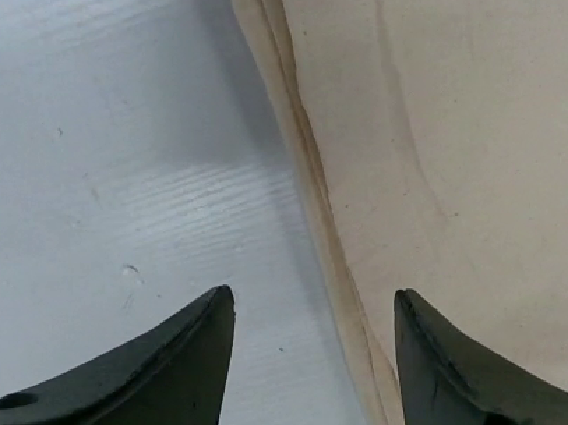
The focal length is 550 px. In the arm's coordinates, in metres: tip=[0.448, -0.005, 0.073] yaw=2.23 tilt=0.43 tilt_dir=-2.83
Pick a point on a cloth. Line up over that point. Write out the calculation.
Cloth: at (526, 89)
Spot straight below the gripper: (297, 210)
Error right in the picture ≈ 0.081 m
Error up in the picture ≈ 0.042 m
Picture right, in the arm's axes = (cos(yaw), sin(yaw)) = (cos(2.23), sin(2.23)) = (-0.612, 0.790)
Picture up, in the arm's axes = (-sin(yaw), cos(yaw)) = (-0.790, -0.612)
Move = error right · picture right + error up · picture up = 0.081 · (-0.612, 0.790) + 0.042 · (-0.790, -0.612) = (-0.083, 0.038) m
Target = tip + move = (0.448, -0.005) + (-0.083, 0.038) = (0.365, 0.033) m
Distance to move = √((-0.083)² + 0.038²) = 0.091 m
Lined up before the move (within 0.02 m)? 0.091 ≥ 0.02, so no
